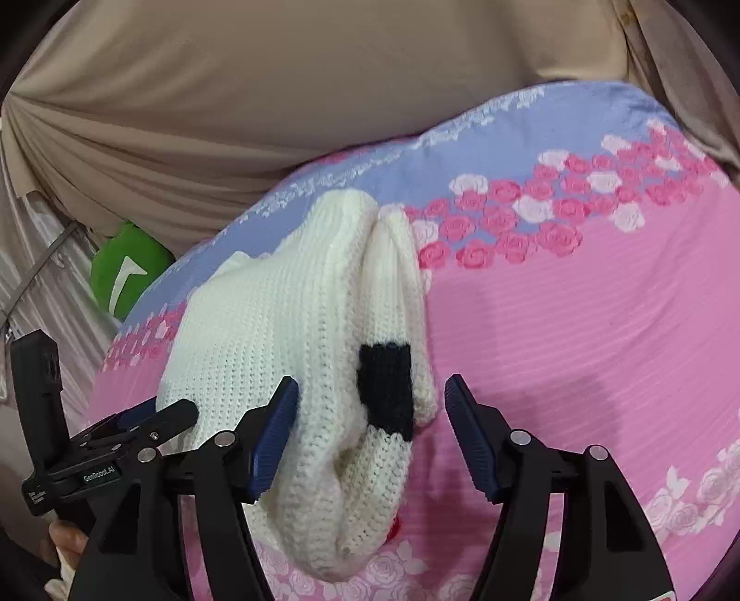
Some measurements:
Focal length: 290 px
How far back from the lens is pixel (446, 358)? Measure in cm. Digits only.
17.1
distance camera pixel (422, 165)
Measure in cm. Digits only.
30.8
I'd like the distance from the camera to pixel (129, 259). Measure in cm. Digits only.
64.4
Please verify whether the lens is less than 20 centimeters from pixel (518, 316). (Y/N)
Y
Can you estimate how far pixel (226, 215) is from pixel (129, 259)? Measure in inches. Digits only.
15.5
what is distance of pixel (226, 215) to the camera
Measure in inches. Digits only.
25.1
